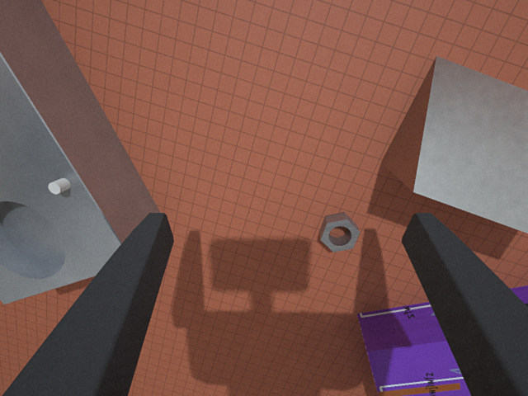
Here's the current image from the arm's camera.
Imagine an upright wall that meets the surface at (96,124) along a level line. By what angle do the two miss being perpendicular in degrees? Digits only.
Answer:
90
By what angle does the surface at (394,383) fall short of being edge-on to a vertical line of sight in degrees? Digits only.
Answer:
90
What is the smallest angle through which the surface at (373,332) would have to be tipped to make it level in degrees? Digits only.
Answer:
90
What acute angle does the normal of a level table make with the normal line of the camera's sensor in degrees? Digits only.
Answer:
23
